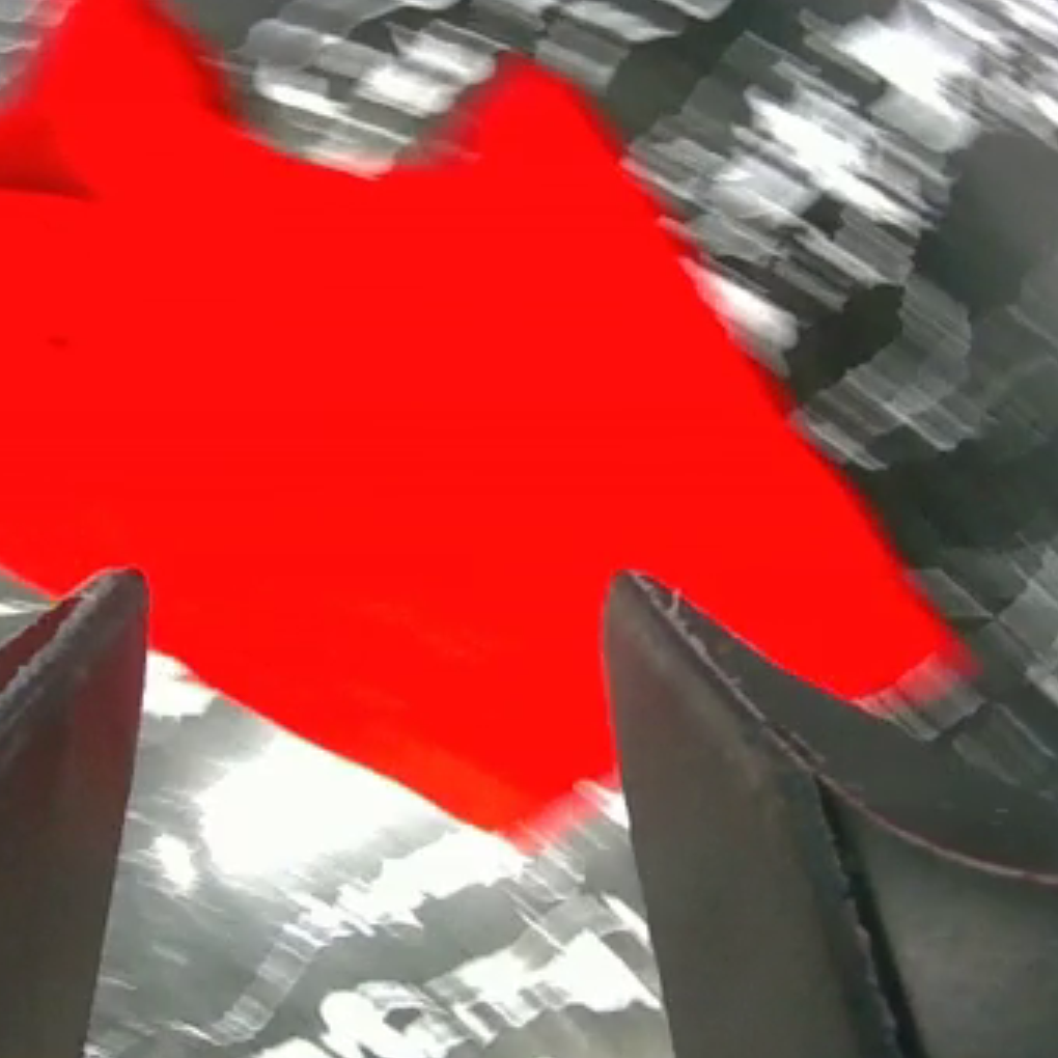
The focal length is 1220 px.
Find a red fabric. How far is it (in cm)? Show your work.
Pixel: (384, 418)
Opposite edges: (197, 669), (535, 71)
Size in the image = sqrt((535 - 197)^2 + (669 - 71)^2) = 687 px
Actual size ≈ 21.5 cm
Distance = focal length * actual size / size in the image = 1220 * 21.5 / 687 = 38.2 cm
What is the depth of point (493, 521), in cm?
36.5
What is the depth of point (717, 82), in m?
0.36
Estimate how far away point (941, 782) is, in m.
0.08
